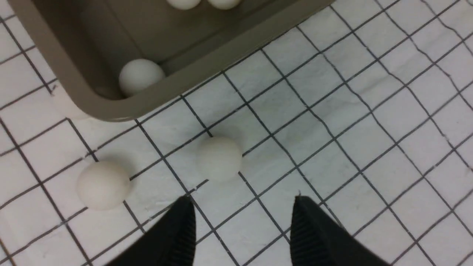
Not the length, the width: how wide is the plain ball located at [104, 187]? 4.1 centimetres
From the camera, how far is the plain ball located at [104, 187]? 26.0 centimetres
